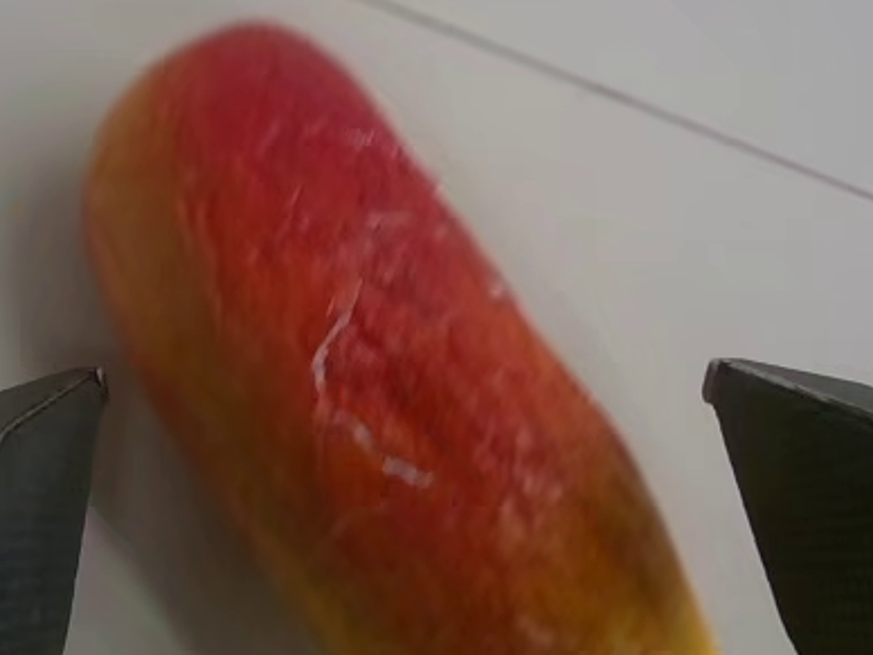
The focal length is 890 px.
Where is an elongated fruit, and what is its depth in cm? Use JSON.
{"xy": [410, 462], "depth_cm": 8.2}
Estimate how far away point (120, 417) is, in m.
0.105
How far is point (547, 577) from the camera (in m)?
0.082
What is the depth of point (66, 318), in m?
0.104
